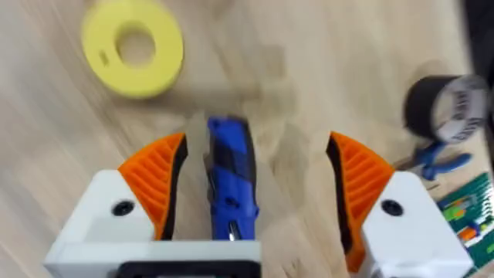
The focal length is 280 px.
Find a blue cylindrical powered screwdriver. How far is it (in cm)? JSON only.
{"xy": [232, 158], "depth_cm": 29.5}
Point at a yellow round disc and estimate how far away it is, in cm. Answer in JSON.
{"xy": [117, 16], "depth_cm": 25.7}
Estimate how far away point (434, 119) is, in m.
0.345
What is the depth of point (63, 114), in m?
0.277
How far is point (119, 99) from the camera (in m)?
0.288
